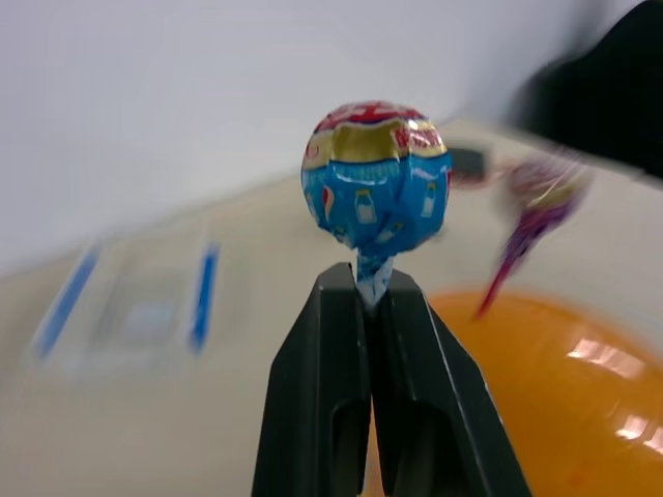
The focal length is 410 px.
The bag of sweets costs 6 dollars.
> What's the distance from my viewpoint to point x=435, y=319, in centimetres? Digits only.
7.3
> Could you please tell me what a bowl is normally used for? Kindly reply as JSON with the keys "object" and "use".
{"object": "bowl", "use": "holding food or small items"}
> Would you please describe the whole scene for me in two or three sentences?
A black gripper is holding a wrapped lollipop with a blue, red and gold wrapper above a pale surface. To the right is a shiny orange container with a blurry pink and purple wrapped item near it, and a dark shape fills the upper right corner. On the left is a blurry, clear object with two blue strips, and the background is a plain, light wall.
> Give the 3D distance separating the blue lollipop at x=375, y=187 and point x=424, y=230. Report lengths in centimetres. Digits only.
1.2
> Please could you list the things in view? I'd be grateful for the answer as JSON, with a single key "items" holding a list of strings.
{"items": ["black gripper", "lollipop in a blue, red and gold wrapper", "blurry pink and purple wrapped item", "shiny orange container", "clear object with two blue strips", "small dark object in the background", "dark shape in the upper right corner", "pale surface", "light wall"]}
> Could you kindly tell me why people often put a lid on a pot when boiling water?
A lid keeps the heat in, so the water boils sooner.
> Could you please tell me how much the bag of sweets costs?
6 dollars
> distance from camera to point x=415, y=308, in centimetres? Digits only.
7.5
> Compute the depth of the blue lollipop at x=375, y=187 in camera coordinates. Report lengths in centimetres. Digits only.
7.3
